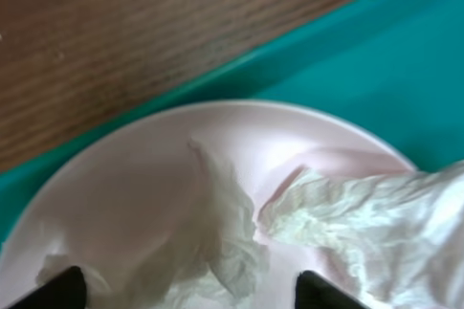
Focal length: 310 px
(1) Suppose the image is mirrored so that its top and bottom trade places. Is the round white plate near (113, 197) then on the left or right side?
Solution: Left.
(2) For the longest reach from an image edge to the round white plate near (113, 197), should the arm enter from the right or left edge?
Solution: Right.
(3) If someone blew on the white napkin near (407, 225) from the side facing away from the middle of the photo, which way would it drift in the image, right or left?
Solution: Left.
